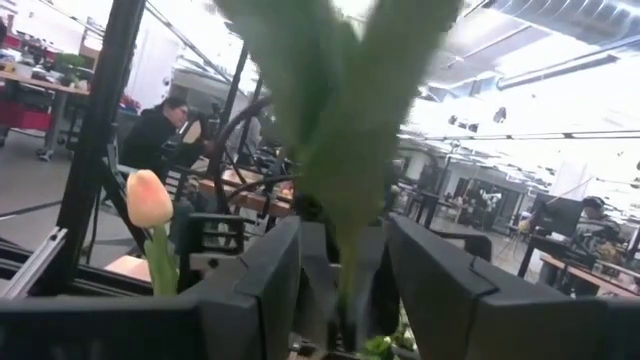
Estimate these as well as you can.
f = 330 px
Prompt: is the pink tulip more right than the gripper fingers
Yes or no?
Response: No

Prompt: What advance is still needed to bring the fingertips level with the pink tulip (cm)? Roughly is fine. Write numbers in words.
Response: Thirteen centimetres

